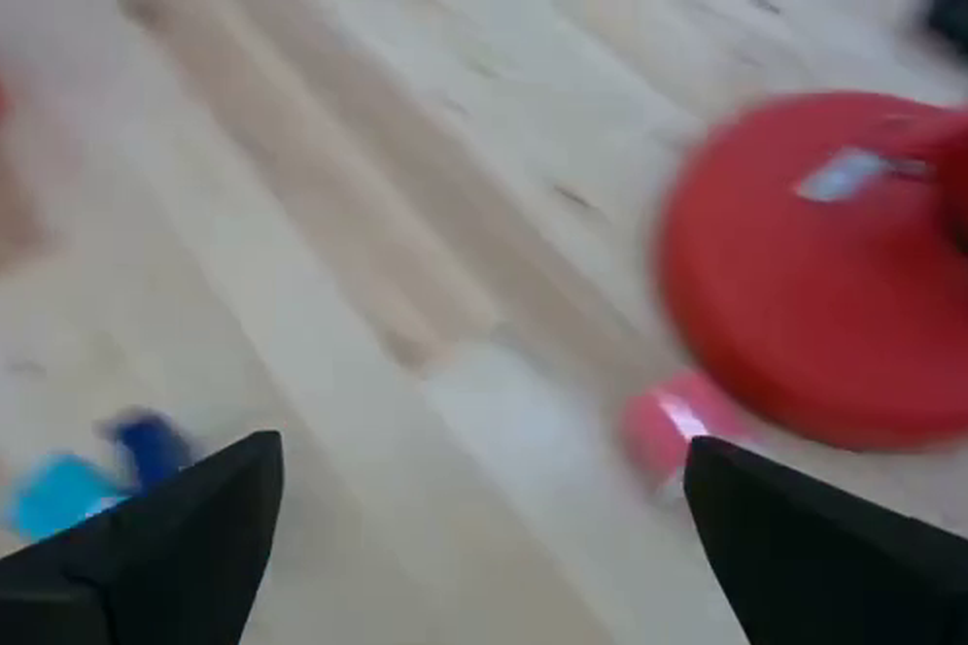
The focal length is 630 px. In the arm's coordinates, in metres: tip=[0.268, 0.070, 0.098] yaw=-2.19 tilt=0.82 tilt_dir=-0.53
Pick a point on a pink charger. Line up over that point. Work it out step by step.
Pink charger: pixel (685, 410)
Spot straight below the gripper: (491, 558)
Offset right in the picture ≈ 0.062 m
Offset up in the picture ≈ 0.039 m
Picture right, in the arm's axes = (cos(yaw), sin(yaw)) = (cos(-2.19), sin(-2.19)) = (-0.580, -0.814)
Picture up, in the arm's axes = (-sin(yaw), cos(yaw)) = (0.814, -0.580)
Move = offset right × picture right + offset up × picture up = 0.062 × (-0.580, -0.814) + 0.039 × (0.814, -0.580) = (-0.004, -0.073) m
New position = tip + move = (0.268, 0.070) + (-0.004, -0.073) = (0.264, -0.003) m
Distance to move = √((-0.004)² + (-0.073)²) = 0.073 m
Lined up before the move (within 0.02 m)? 0.073 ≥ 0.02, so no
